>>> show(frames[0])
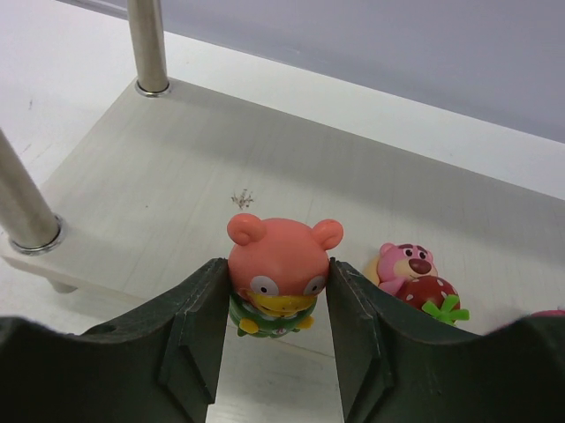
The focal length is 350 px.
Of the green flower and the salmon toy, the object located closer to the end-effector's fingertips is the salmon toy.
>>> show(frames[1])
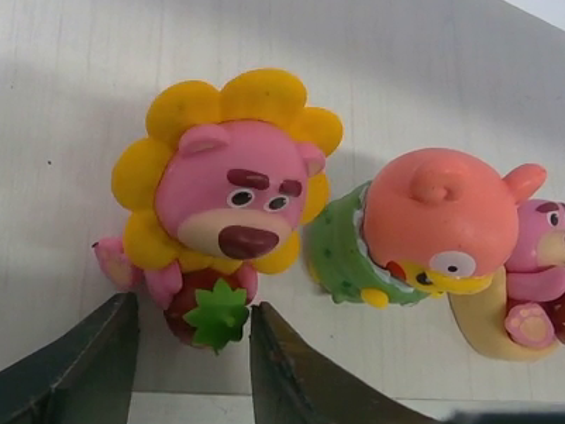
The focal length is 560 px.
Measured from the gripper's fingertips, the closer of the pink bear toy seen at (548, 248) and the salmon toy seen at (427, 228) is the salmon toy.
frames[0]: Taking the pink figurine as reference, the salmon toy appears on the left side in the photo.
